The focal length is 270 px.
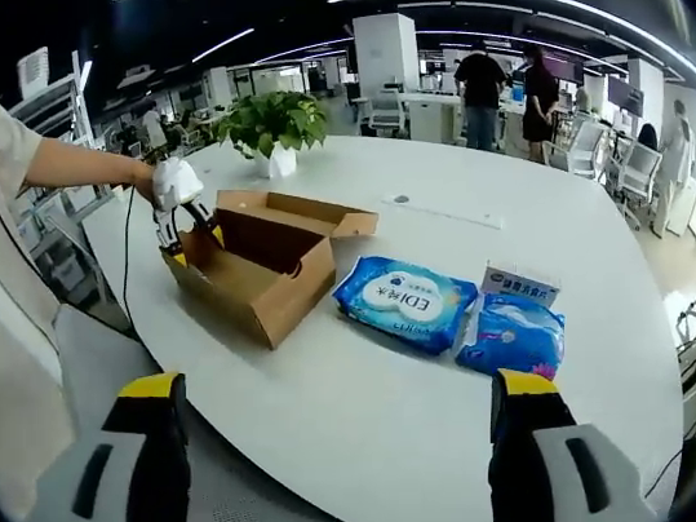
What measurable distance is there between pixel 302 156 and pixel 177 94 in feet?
20.621

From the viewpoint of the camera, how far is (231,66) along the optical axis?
4755 millimetres

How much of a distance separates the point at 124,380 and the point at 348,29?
21.320ft

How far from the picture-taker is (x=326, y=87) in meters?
5.234

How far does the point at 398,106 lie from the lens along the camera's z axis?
2.855 meters

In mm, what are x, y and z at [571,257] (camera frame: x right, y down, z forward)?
(452, -5, 413)

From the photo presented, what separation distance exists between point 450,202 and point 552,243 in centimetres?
26.6

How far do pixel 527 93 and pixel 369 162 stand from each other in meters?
2.207

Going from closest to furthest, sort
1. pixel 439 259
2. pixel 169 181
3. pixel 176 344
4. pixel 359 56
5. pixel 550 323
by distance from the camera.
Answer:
1. pixel 550 323
2. pixel 169 181
3. pixel 176 344
4. pixel 439 259
5. pixel 359 56

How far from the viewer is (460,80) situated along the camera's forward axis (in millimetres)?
2159

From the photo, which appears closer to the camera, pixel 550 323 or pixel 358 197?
pixel 550 323

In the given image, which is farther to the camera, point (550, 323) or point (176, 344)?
point (176, 344)

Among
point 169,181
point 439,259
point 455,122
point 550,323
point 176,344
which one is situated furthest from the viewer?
point 455,122

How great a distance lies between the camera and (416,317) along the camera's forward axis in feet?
1.056

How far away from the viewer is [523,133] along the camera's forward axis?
2029 millimetres

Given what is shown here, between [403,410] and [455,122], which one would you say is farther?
[455,122]

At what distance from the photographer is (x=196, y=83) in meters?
4.761

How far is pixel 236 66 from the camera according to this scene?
4799 mm

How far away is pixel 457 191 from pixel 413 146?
455 millimetres

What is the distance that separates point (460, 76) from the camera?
213.3 centimetres

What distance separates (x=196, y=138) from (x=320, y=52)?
3336mm

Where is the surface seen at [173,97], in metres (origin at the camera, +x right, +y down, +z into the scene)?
(-4.061, -3.854, 4.561)

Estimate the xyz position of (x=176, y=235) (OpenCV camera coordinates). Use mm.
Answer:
(-290, -42, 394)
